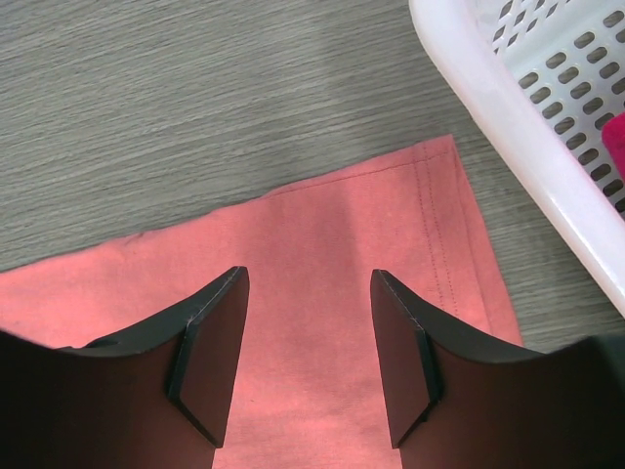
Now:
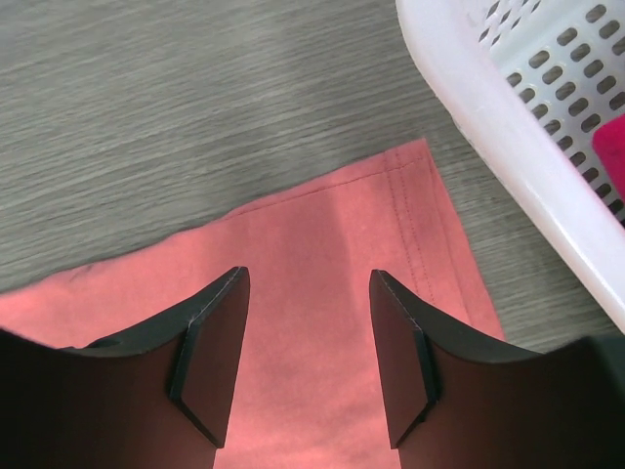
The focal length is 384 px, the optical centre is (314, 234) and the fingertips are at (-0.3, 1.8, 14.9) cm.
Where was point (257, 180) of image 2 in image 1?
[287, 162]
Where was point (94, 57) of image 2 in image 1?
[153, 50]
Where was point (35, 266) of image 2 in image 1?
[89, 230]
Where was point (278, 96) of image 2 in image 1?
[311, 88]
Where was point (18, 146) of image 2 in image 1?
[83, 124]
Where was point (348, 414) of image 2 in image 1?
[363, 388]
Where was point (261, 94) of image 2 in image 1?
[296, 86]
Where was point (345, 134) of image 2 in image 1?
[370, 124]
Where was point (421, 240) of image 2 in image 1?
[443, 229]
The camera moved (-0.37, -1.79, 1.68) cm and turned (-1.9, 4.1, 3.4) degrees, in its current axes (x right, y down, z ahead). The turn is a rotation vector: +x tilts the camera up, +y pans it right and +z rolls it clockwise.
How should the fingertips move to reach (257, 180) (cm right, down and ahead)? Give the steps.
In image 1: (287, 162)
Lens distortion: small
Without the rotation = (287, 162) rotated by (1.9, -4.1, -3.4) degrees = (254, 151)
Shift in y = 151 - 180 = -29 px
Pixels from centre = 151 - 234 = -83 px
Depth = (focal length * move down - pixels from centre * move ahead) / shift = (384 * (-1.79) - (-83) * 1.68) / (-29) = (-687.36 - (-139.44)) / (-29) = -547.92 / (-29) = 18.9 cm
Right of the camera = (x - centre x) * depth / focal length = (257 - 314) * 18.9 / 384 = -2.8 cm
Down from the camera = (y - centre y) * depth / focal length = (180 - 234) * 18.9 / 384 = -2.7 cm
From the fingertips = (right, down, depth) - fingertips = (-2.8, -2.7, 18.9) - (-0.3, 1.8, 14.9) = (-2.5, -4.5, 4.0) cm
Is that point where the fingertips would close? no
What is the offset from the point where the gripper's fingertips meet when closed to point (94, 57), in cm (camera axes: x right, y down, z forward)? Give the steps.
In image 1: (153, 50)
Lens distortion: small
Without the rotation = (153, 50) rotated by (1.9, -4.1, -3.4) degrees = (105, 39)
Shift in y = 39 - 57 = -18 px
Pixels from centre = 39 - 234 = -195 px
Depth = (focal length * move down - pixels from centre * move ahead) / shift = (384 * (-1.79) - (-195) * 1.68) / (-18) = (-687.36 - (-327.6)) / (-18) = -359.76 / (-18) = 20.0 cm
Right of the camera ~ -11.7 cm
Down from the camera ~ -9.3 cm
From the fingertips = (right, down, depth) - fingertips = (-11.7, -9.3, 20.0) - (-0.3, 1.8, 14.9) = (-11.4, -11.1, 5.1) cm
Is that point where the fingertips would close? no
